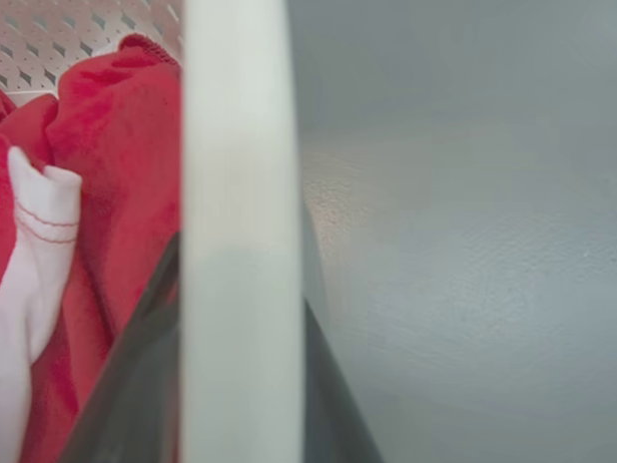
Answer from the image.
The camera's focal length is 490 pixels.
Operator: Tell me how far into the scene pixel (413, 437) sits, measured from the camera.
Robot: 186 mm.
Operator: Tell me how far into the scene pixel (530, 52) sits, measured from the camera.
Robot: 209 mm.
Operator: Tell me how far into the scene pixel (595, 434) sits, measured from the camera.
Robot: 180 mm.
Operator: Tell me how far into the scene pixel (420, 389) sits, measured from the camera.
Robot: 188 mm.
Operator: Tell me how far into the scene pixel (455, 83) sits, measured from the camera.
Robot: 209 mm.
